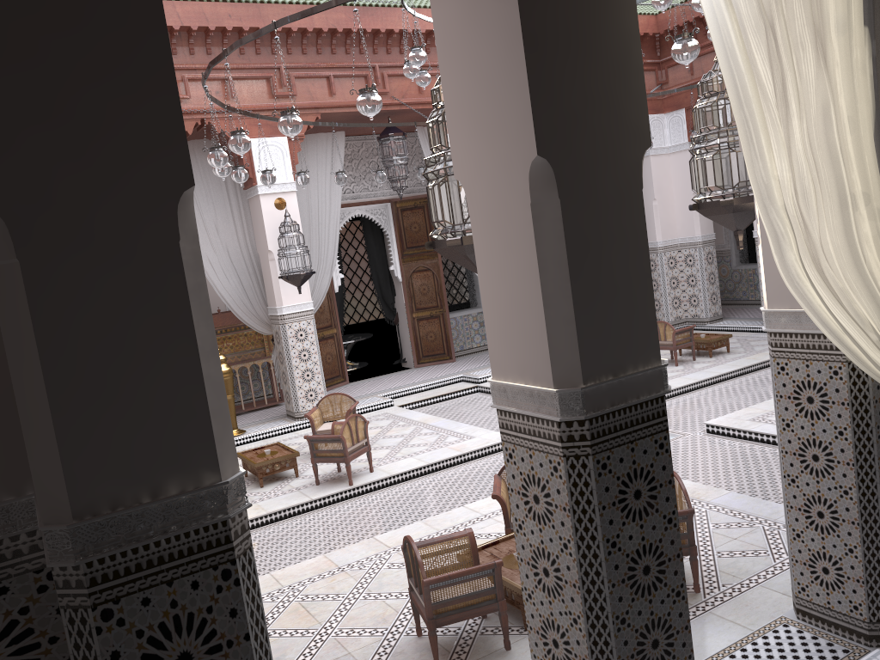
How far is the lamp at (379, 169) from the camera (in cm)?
457.3
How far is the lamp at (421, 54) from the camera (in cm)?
370.7
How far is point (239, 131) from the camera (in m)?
2.58
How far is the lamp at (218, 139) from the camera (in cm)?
320.0
